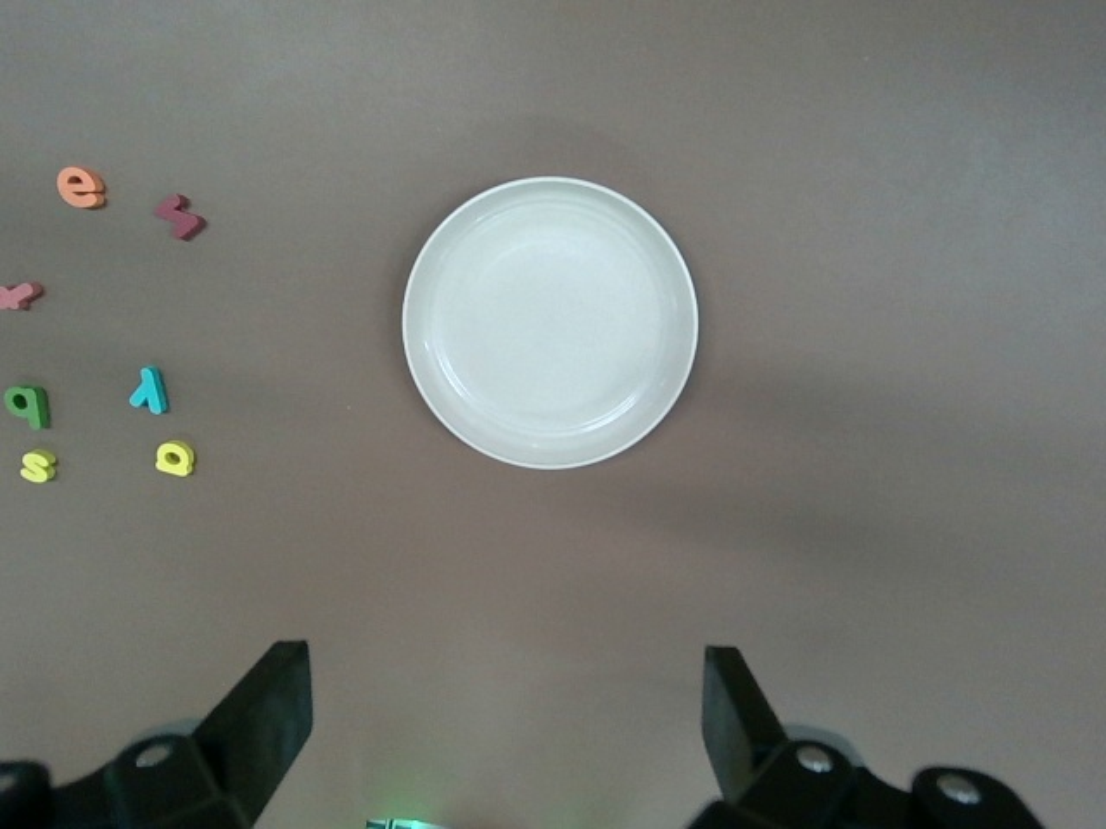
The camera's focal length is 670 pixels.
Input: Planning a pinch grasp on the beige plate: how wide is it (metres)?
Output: about 0.200 m
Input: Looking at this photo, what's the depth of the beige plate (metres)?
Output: about 0.468 m
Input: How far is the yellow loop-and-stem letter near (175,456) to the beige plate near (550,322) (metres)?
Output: about 0.309 m
